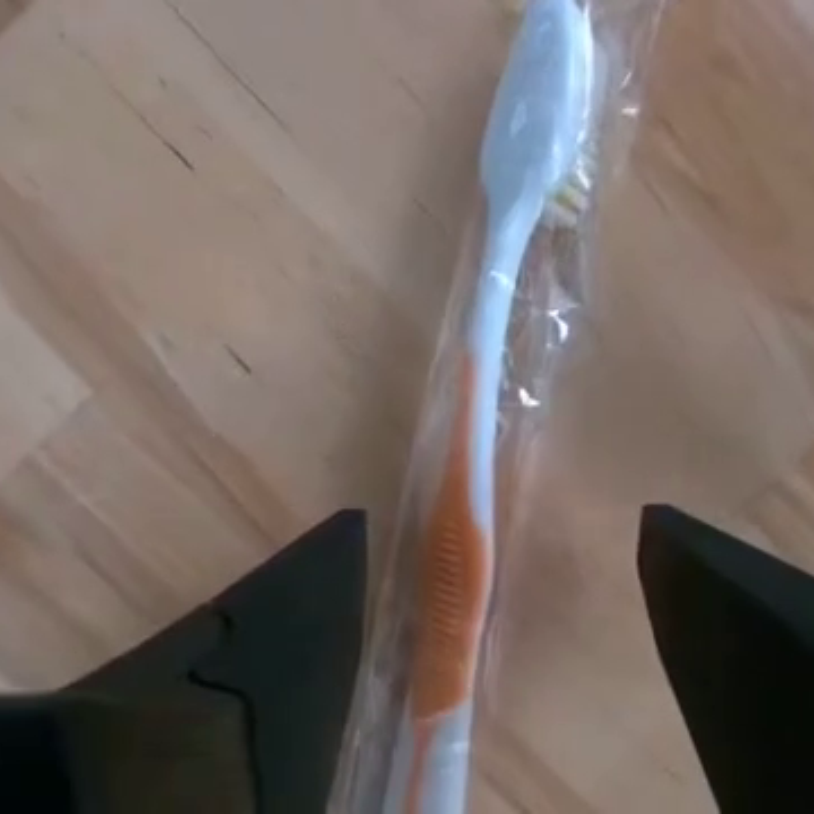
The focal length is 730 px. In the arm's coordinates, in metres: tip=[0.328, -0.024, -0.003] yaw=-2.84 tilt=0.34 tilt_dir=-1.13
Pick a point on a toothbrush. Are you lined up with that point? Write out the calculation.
Toothbrush: at (539, 123)
Where the gripper would land: (513, 518)
Offset right in the image ≈ 0.003 m
Offset up in the image ≈ 0.062 m
Image right, in the arm's axes = (cos(yaw), sin(yaw)) = (cos(-2.84), sin(-2.84)) = (-0.955, -0.297)
Image up, in the arm's axes = (-sin(yaw), cos(yaw)) = (0.297, -0.955)
Move = offset right * image right + offset up * image up = 0.003 * (-0.955, -0.297) + 0.062 * (0.297, -0.955) = (0.016, -0.060) m
Target = tip + move = (0.328, -0.024) + (0.016, -0.060) = (0.344, -0.084) m
Length of the move = sqrt(0.016^2 + (-0.060)^2) = 0.062 m
Lined up (within 0.02 m)? 0.062 >= 0.02, so no
